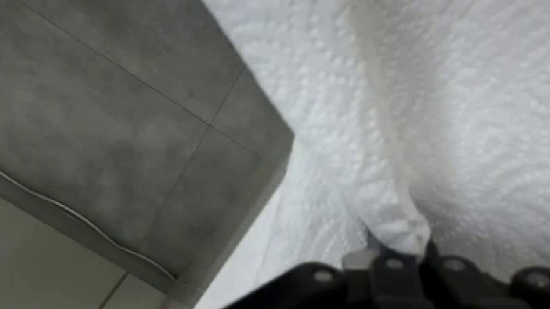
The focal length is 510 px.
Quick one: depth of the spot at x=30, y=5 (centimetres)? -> Estimated at 114.9 cm.
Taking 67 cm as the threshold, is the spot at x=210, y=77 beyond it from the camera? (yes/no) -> yes
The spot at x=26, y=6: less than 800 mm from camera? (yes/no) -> no
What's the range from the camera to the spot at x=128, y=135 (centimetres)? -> The camera is 123.0 cm from the spot at x=128, y=135.
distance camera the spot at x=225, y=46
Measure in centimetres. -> Maybe 109.9 cm.
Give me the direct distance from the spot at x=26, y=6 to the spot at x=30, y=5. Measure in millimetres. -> Roughly 11 mm in a straight line.
